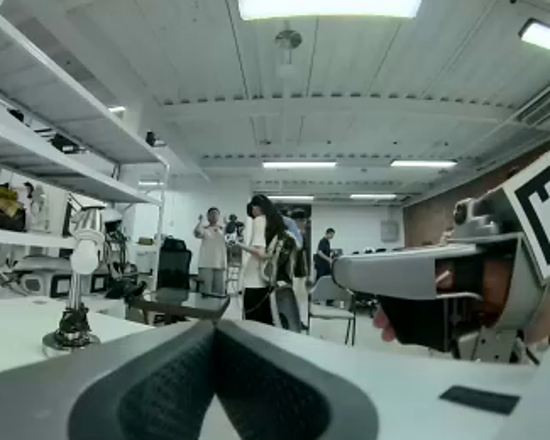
Question: In this picture, how far from the camera is the small desk lamp at [73, 310]? (in feet) Number only.
Answer: 1.5

Question: Does the spot at pixel [266, 121] fall at a range of less than 5 ft from the camera?
Answer: no

Question: Kindly provide the distance between the small desk lamp at [73, 310] and the spot at pixel [266, 121]. (in feet) Number only.
Answer: 11.0

Question: In this photo, does the spot at pixel [112, 154] lie less than 5 ft from the point the shot was taken from?
Answer: no

Question: Check which of the spot at pixel [271, 134] and the spot at pixel [136, 49] is farther from the camera.
Answer: spot at pixel [271, 134]

Question: Which is more close to camera, the spot at pixel [374, 339] or the spot at pixel [112, 48]?
Answer: spot at pixel [112, 48]

Question: How far from the camera would you say the spot at pixel [275, 61] is? (in feet) Number only.
Answer: 7.2

